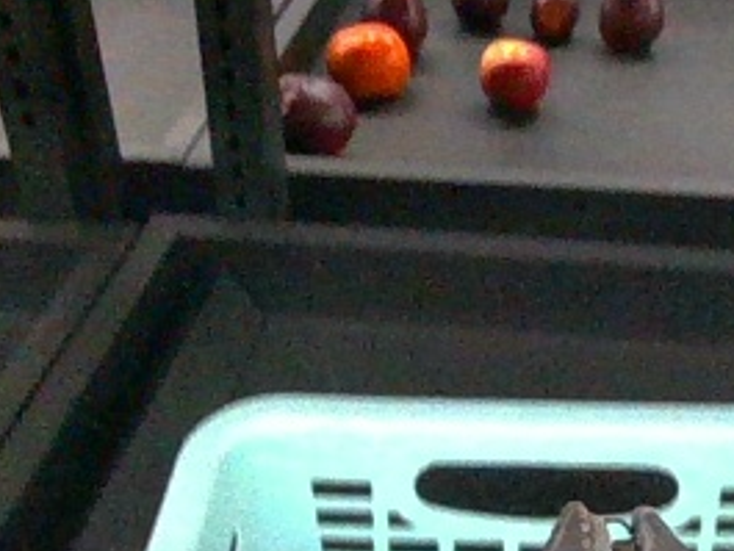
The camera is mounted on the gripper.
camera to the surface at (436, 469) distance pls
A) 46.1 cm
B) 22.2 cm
A
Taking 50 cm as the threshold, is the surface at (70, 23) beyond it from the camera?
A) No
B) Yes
B
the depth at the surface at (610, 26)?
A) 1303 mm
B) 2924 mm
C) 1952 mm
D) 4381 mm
A
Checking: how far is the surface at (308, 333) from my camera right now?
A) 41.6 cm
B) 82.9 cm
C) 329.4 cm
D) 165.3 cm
B
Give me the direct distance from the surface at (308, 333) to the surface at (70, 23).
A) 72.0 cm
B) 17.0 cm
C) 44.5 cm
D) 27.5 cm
D
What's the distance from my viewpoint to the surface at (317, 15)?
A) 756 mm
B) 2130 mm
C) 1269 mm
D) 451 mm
C
